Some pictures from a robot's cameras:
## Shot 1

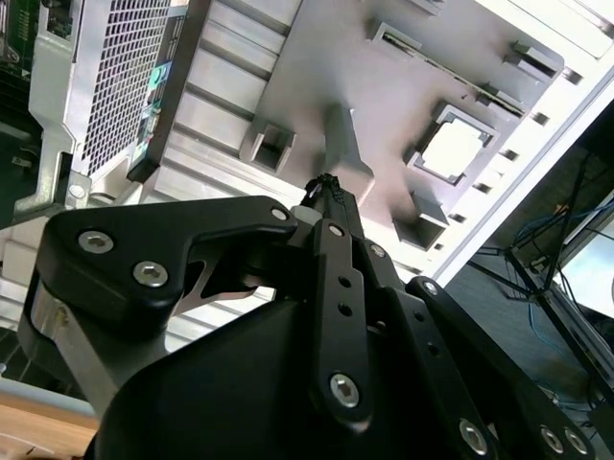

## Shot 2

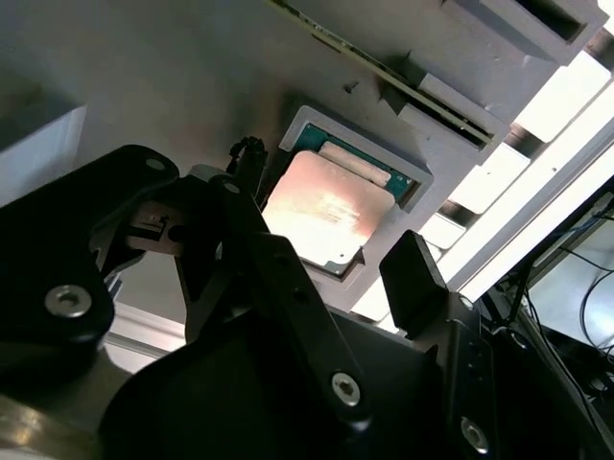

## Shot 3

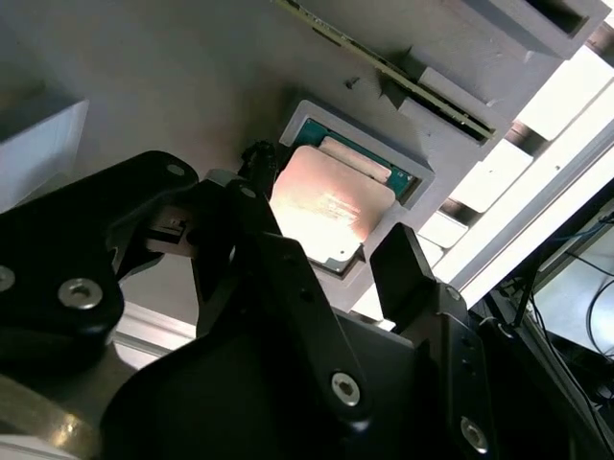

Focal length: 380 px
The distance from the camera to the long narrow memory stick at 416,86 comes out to 10.7 centimeters.
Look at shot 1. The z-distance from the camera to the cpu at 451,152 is 34.1 centimeters.
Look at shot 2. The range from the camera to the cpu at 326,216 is 14.6 centimeters.
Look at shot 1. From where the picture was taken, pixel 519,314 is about 158.9 centimeters away.
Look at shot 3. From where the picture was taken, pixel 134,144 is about 14.7 centimeters away.
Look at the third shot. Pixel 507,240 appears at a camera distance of 18.1 centimeters.
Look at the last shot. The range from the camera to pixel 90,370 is 6.2 centimeters.
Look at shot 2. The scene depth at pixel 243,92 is 13.5 centimeters.
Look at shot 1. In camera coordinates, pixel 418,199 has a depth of 37.2 centimeters.
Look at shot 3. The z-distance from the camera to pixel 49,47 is 12.8 centimeters.
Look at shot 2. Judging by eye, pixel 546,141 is 15.5 centimeters from the camera.
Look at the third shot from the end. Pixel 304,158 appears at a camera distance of 36.6 centimeters.
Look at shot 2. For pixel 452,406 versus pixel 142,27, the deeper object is pixel 142,27.
